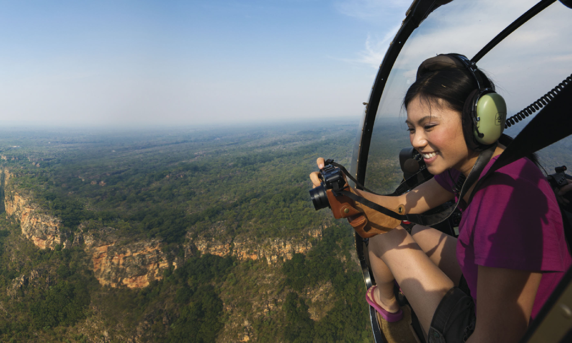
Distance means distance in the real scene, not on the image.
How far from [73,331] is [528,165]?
159 feet

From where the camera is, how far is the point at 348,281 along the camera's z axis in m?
35.5

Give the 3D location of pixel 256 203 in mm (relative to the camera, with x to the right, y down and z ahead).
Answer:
(-6491, 7026, 52375)

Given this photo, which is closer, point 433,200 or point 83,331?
point 433,200

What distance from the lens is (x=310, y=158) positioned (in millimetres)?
75875

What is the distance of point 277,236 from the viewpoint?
134 ft

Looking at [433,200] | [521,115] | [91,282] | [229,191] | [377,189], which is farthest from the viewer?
[229,191]

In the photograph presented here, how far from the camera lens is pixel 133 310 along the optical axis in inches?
1315

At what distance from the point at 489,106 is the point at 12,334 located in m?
55.9

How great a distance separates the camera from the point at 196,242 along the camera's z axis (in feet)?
143

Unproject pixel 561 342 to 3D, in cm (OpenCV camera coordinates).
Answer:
(46, 28, 40)

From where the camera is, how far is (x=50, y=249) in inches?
1702

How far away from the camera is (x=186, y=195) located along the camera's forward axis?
61781mm

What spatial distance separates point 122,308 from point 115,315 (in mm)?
1039

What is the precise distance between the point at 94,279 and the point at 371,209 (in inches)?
2037

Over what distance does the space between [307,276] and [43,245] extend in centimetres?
4780

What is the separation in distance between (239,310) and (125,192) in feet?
160

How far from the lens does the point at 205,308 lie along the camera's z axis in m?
33.8

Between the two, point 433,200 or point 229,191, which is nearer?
point 433,200

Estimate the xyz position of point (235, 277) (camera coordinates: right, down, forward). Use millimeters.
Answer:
(-7952, 16760, 37875)

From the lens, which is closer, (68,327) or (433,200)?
(433,200)

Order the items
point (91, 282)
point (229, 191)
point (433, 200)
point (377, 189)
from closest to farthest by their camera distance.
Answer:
point (433, 200)
point (377, 189)
point (91, 282)
point (229, 191)

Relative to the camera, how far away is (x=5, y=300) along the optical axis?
37438mm
